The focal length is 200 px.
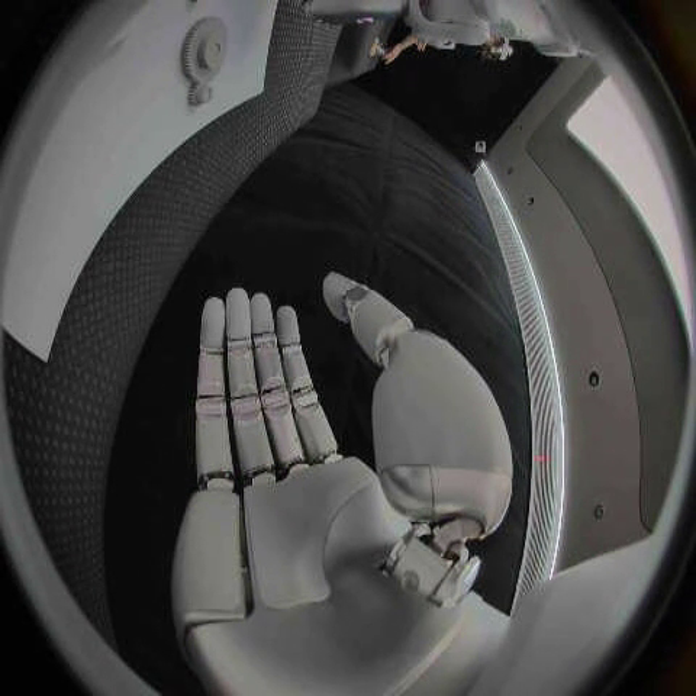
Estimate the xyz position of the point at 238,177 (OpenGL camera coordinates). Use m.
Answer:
(-0.182, 0.231, -0.256)

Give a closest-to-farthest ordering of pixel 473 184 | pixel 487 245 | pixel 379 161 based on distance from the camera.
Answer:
pixel 379 161 < pixel 487 245 < pixel 473 184

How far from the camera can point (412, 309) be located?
2.605ft

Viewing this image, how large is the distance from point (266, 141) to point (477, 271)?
133.9cm

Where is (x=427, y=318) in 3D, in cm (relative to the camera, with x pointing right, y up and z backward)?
(36.6, 9.7, -81.3)

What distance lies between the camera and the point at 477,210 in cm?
146.2

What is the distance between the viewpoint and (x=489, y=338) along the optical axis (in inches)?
37.94

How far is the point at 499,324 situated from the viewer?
105.1cm

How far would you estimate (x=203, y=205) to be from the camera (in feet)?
0.654

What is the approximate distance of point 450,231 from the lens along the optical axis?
1102mm

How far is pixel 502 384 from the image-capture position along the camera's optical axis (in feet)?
3.010

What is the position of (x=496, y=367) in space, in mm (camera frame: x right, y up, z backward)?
(887, -103, -927)

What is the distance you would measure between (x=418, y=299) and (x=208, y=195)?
2.667 ft

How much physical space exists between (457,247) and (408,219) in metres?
0.403

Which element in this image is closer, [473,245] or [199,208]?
[199,208]

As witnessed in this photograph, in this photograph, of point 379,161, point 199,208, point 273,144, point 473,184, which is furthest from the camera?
point 473,184

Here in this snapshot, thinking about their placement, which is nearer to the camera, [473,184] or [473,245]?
[473,245]

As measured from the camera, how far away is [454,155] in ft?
5.893

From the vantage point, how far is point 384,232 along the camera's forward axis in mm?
861

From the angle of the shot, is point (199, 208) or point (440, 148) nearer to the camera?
point (199, 208)

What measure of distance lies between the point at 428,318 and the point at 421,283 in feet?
0.471

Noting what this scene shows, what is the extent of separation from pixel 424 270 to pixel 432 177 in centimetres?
95.2

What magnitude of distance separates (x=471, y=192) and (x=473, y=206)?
12.33 inches
